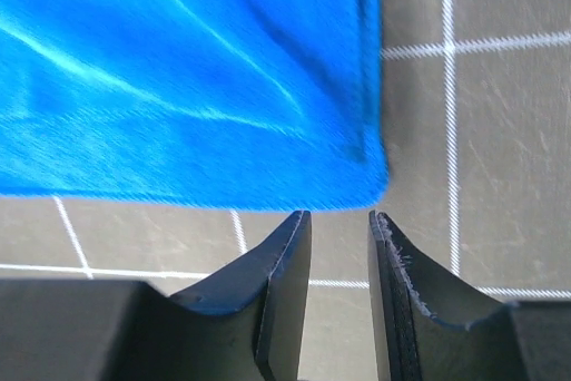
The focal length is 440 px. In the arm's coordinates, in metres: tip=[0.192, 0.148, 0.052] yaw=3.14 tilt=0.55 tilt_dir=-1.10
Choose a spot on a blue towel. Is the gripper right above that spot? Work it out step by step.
Blue towel: at (184, 52)
Where the gripper would land: (363, 180)
Error right in the picture ≈ -0.074 m
Error up in the picture ≈ 0.051 m
Picture right, in the arm's axes = (cos(yaw), sin(yaw)) = (cos(3.14), sin(3.14)) = (-1.000, 0.002)
Picture up, in the arm's axes = (-sin(yaw), cos(yaw)) = (-0.002, -1.000)
Move = error right · picture right + error up · picture up = -0.074 · (-1.000, 0.002) + 0.051 · (-0.002, -1.000) = (0.074, -0.051) m
Target = tip + move = (0.192, 0.148) + (0.074, -0.051) = (0.266, 0.097) m
Distance to move = √(0.074² + (-0.051)²) = 0.090 m
Lined up (within 0.02 m)? 0.090 ≥ 0.02, so no
